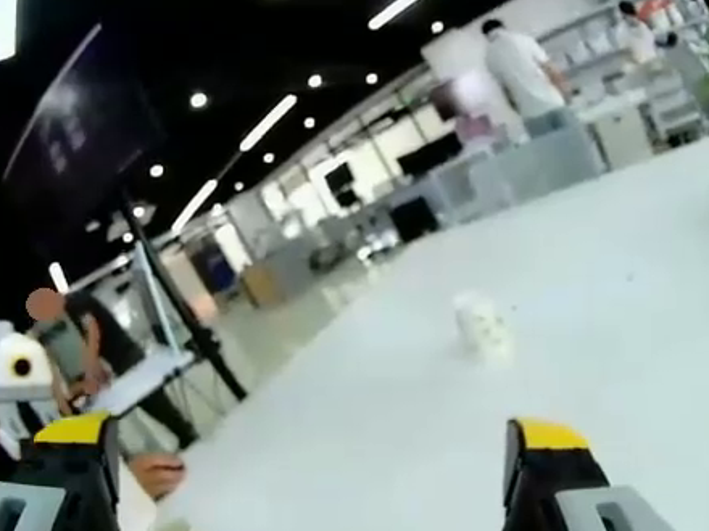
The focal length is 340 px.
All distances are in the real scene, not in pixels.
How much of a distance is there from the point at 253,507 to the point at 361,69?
5.145 m

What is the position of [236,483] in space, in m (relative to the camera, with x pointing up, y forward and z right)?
(-0.306, 0.385, -0.155)

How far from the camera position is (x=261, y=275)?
5.164 m

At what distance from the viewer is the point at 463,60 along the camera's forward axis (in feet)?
13.464

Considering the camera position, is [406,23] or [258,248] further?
[258,248]

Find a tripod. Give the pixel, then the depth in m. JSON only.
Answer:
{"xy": [205, 341], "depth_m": 0.740}

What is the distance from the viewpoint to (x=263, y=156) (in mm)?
5107

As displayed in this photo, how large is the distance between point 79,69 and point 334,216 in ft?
16.006

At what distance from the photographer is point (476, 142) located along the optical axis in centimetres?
279.4

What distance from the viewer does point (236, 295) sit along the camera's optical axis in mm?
5094

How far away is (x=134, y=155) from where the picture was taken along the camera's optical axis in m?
0.509

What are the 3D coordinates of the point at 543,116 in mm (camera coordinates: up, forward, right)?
(976, 1871, 1288)

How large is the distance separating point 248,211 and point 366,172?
79.28 inches

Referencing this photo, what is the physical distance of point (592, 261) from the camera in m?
0.467

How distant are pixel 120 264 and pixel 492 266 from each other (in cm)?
523.6

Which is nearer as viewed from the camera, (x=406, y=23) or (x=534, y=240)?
(x=534, y=240)

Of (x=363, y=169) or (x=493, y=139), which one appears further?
(x=363, y=169)

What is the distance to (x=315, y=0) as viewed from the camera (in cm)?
259.1
